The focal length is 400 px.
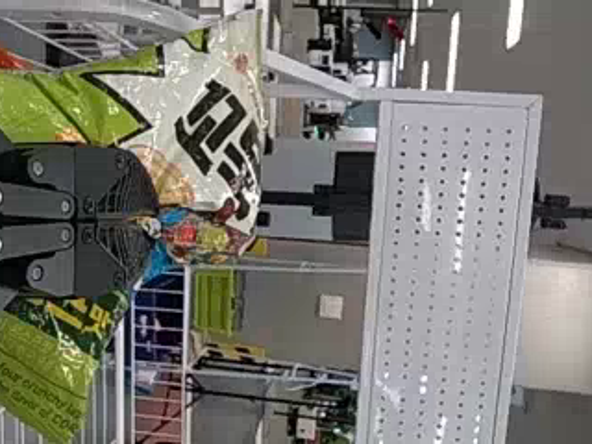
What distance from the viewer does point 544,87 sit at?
2.887m

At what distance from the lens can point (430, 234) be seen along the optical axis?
0.500 metres

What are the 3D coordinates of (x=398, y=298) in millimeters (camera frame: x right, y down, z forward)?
(131, 98, 513)

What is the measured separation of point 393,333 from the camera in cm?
52.0

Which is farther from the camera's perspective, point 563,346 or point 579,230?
point 579,230

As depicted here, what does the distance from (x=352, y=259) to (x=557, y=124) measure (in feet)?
5.807

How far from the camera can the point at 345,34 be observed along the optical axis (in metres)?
8.804

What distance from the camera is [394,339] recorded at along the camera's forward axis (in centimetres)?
52.1

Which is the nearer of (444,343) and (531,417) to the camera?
(444,343)

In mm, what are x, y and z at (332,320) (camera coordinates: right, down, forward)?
(199, 549, 2228)

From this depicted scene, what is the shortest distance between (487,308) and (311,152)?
1765 millimetres

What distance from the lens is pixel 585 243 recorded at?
237.3 centimetres

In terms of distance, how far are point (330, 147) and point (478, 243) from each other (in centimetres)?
173.8

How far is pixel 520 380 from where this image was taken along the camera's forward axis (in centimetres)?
213.0

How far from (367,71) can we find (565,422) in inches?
295.23

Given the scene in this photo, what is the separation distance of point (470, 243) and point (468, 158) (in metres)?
0.105

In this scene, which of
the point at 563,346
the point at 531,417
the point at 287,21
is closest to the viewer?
the point at 563,346

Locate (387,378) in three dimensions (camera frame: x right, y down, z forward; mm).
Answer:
(121, 206, 529)

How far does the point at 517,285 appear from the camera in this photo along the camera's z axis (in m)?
0.496

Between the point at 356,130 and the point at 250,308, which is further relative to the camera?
the point at 356,130

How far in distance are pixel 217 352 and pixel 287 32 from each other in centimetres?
604.1

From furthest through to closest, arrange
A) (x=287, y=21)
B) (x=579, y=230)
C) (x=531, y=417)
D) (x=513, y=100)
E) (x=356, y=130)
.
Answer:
(x=356, y=130) > (x=287, y=21) > (x=531, y=417) > (x=579, y=230) > (x=513, y=100)

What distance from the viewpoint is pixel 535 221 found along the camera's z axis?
1.353 meters
